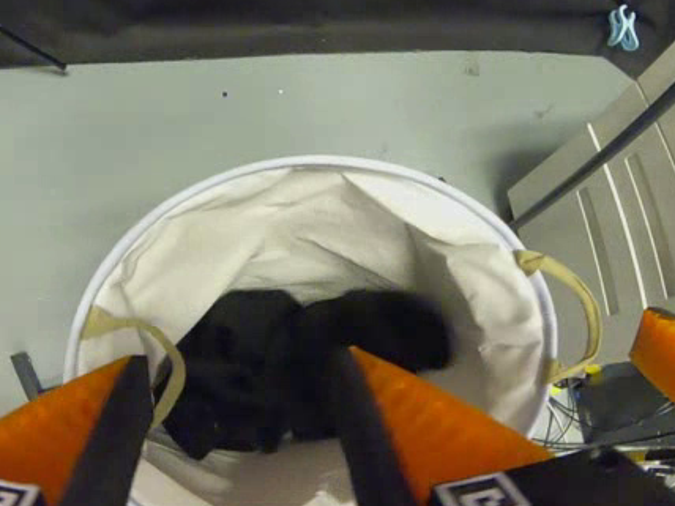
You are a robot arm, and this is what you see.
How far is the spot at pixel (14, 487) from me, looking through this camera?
70 millimeters
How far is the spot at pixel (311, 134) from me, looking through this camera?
912 millimeters
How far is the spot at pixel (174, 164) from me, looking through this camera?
851 millimeters
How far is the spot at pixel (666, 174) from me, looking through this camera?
531 millimeters
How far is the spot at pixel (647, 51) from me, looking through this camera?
1125 millimeters
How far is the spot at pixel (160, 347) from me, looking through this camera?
374 millimeters
